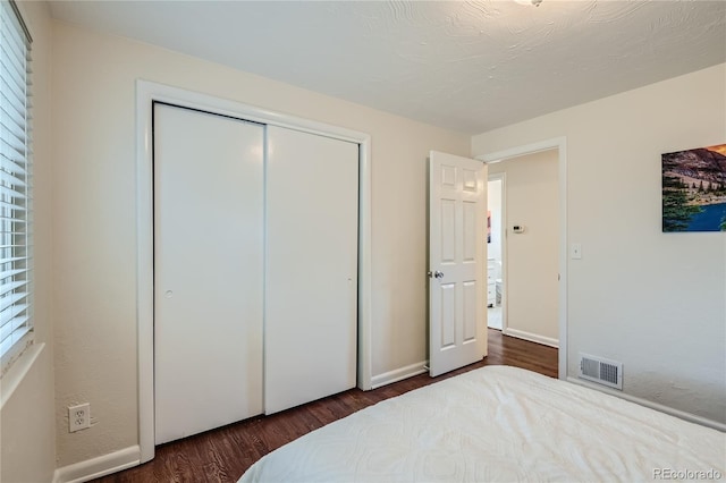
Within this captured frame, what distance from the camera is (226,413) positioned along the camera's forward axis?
218 centimetres

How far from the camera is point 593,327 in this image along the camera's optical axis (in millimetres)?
2598

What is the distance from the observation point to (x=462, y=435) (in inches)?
45.0

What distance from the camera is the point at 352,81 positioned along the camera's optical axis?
2.27 meters

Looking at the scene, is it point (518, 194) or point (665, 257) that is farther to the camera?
point (518, 194)

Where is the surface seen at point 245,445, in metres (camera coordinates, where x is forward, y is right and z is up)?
(2.00, -0.69, -1.20)

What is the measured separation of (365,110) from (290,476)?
2468 mm

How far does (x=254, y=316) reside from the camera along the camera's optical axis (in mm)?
2277

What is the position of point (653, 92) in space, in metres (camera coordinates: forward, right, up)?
(2.30, 1.97, 1.01)

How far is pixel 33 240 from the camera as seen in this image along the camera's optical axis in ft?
4.54

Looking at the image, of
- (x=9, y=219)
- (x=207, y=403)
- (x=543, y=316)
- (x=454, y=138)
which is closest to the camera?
(x=9, y=219)

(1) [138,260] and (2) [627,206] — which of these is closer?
(1) [138,260]

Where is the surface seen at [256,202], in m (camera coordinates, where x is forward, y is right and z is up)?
(2.28, -0.71, 0.26)

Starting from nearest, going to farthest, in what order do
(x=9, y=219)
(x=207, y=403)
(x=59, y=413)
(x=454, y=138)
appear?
(x=9, y=219) → (x=59, y=413) → (x=207, y=403) → (x=454, y=138)

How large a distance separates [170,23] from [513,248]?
13.5 feet

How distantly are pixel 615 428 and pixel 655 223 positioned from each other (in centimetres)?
173

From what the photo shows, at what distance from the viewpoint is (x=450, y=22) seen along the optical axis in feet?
5.37

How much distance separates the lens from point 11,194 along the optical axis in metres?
1.18

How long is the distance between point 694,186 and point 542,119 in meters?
1.18

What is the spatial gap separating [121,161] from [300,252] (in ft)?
3.82

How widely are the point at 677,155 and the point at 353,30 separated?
220 cm

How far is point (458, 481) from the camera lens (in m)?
0.93

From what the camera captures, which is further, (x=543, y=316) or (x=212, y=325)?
(x=543, y=316)
